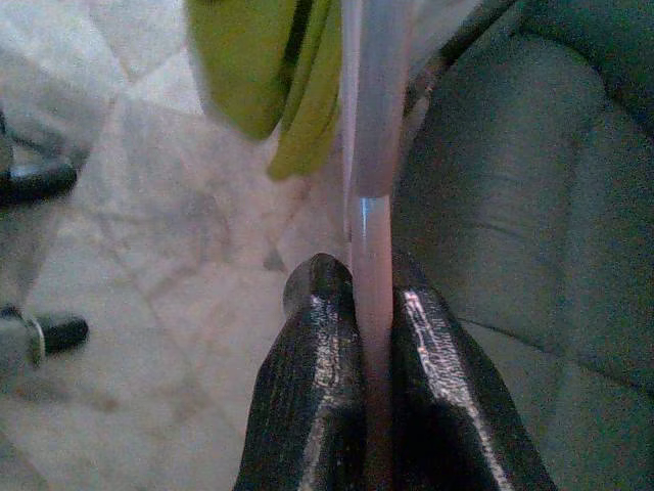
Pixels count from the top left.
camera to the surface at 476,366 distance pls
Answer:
2.4 in
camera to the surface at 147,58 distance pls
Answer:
33.7 in
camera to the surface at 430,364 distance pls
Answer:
2.4 in
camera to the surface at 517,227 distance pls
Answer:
25.0 in
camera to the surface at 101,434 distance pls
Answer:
28.2 in
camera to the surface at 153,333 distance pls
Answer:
30.5 in
